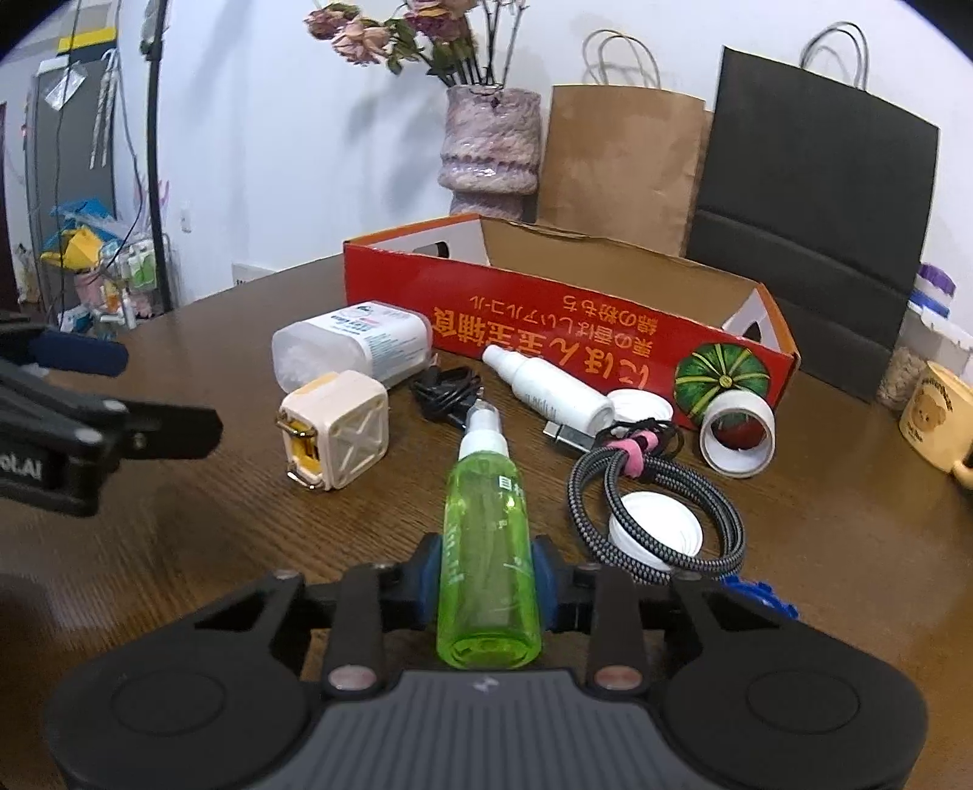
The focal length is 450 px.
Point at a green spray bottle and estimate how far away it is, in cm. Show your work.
Position in the image: (487, 534)
Edges: (442, 534), (529, 534)
Size in the image = 529 - 442 = 87 px
Physical size: about 2.6 cm
Distance = focal length * physical size / size in the image = 450 * 2.6 / 87 = 13.4 cm
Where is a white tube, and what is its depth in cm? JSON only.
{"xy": [735, 435], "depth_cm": 24.8}
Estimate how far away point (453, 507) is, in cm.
14.7
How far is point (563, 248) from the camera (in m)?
0.464
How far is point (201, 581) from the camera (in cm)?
15.0
